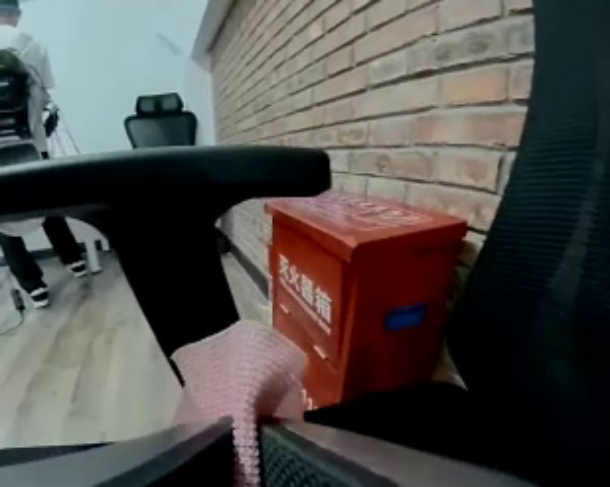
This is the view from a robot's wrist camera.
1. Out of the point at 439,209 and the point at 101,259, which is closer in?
point at 439,209
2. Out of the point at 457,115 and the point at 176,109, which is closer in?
point at 457,115
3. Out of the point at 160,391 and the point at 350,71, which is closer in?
point at 350,71
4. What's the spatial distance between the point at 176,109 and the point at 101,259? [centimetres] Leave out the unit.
126.1
